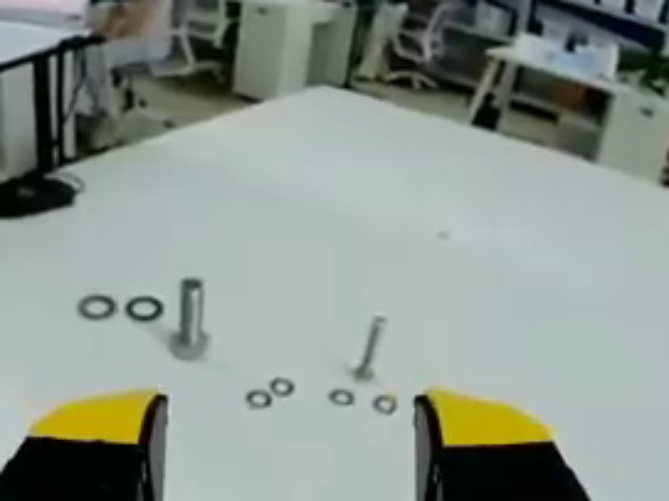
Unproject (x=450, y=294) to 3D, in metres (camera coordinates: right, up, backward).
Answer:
(0.127, -0.050, -0.561)

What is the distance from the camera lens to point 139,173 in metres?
0.691

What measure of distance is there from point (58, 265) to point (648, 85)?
11.138ft

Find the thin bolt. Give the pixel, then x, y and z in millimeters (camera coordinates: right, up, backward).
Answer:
(371, 349), at (30, -79, -414)

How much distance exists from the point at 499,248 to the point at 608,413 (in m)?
0.296

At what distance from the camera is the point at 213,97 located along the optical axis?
3493mm

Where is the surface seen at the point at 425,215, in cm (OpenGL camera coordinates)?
(12.8, 4.6, -72.1)

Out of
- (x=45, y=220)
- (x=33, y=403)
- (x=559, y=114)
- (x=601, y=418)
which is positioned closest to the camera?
(x=33, y=403)

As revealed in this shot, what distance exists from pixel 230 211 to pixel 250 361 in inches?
10.55

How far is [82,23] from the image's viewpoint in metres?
0.638

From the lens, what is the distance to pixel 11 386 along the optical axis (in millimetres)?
334

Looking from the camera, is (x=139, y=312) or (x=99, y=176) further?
(x=99, y=176)

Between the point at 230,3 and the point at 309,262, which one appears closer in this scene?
the point at 309,262

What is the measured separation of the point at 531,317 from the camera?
1.773 feet

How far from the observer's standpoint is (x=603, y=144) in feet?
8.693

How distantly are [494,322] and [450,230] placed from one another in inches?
7.75

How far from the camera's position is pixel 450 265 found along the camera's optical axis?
0.613 m

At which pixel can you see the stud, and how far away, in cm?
(188, 317), 39.7 cm

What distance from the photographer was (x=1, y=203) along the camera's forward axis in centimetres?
51.8
